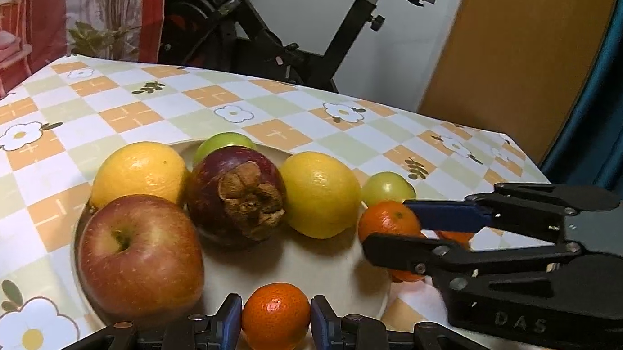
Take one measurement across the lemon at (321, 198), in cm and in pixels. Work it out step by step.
Actual size ≈ 5.7 cm
Edge pixels: (316, 152), (327, 238)
Size in the image = √((327 − 316)² + (238 − 152)²) = 87 px
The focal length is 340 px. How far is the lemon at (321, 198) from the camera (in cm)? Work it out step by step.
Depth = focal length × actual size / size in the image = 340 × 5.7 / 87 = 22.3 cm
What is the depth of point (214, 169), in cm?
17.4
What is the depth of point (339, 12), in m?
1.085
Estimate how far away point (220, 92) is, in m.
0.399
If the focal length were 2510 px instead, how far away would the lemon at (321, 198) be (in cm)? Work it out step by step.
Depth = focal length × actual size / size in the image = 2510 × 5.7 / 87 = 164.4 cm
